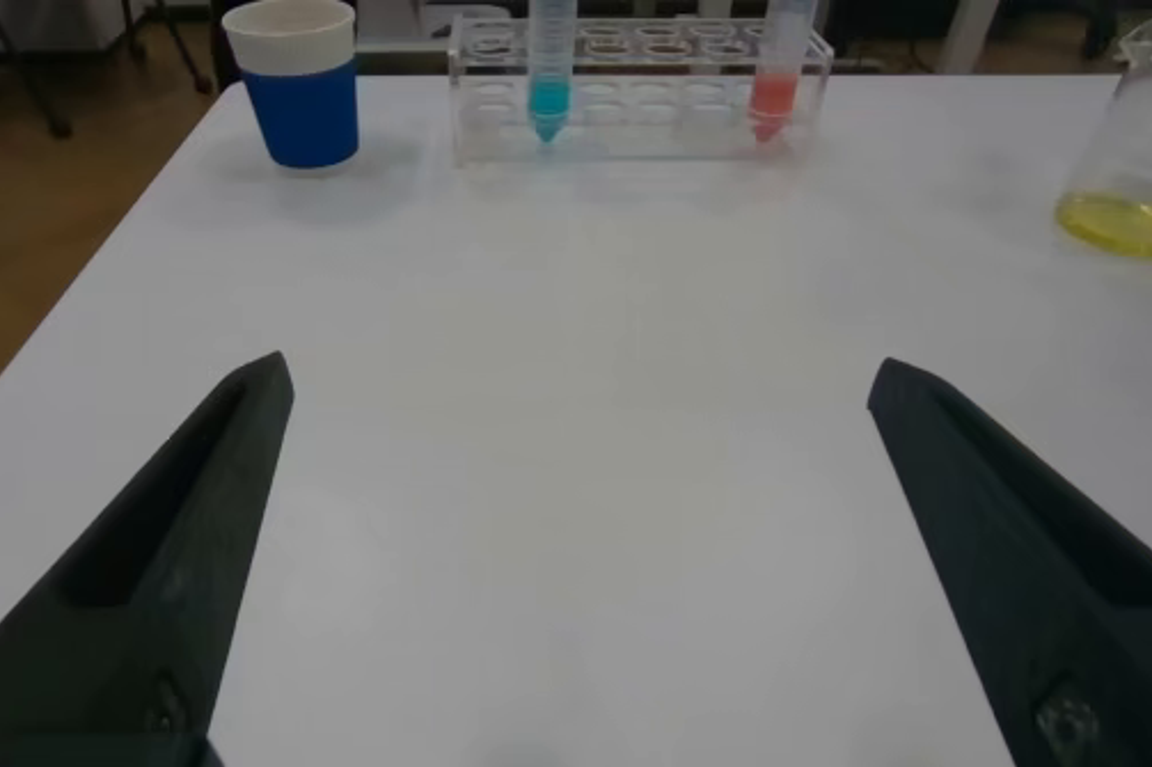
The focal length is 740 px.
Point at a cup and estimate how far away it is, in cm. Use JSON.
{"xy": [289, 35], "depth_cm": 41.1}
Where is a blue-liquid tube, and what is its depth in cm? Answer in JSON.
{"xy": [553, 76], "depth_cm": 46.7}
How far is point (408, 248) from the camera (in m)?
0.420
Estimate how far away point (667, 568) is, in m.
0.266
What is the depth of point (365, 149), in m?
0.511
